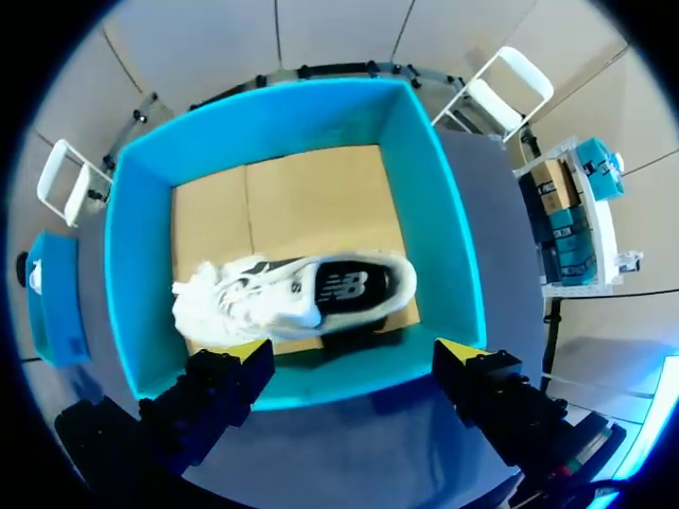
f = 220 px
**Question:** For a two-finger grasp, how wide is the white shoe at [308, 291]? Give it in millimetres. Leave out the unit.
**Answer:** 68

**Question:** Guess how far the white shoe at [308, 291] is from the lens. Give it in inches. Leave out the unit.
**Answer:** 6.7

